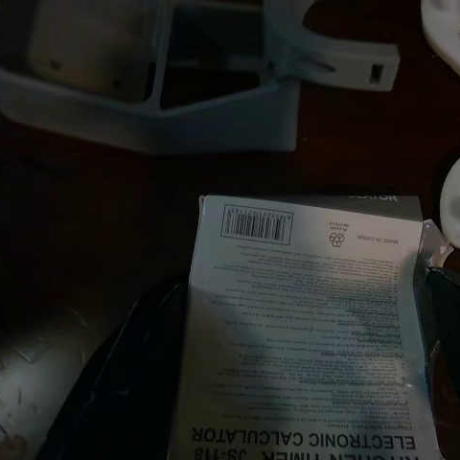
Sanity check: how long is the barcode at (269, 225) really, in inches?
It measures roughly 0.7 in.
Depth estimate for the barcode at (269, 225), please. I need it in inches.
Approximately 4.0 in.
